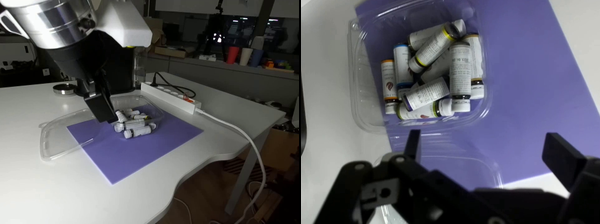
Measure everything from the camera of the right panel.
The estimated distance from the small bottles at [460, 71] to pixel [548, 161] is 13.8 centimeters.
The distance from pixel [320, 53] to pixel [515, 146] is 37.2 centimeters.
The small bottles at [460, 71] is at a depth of 25.6 centimeters.
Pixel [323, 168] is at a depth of 39.4 centimeters.
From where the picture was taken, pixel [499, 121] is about 28.0 centimeters away.
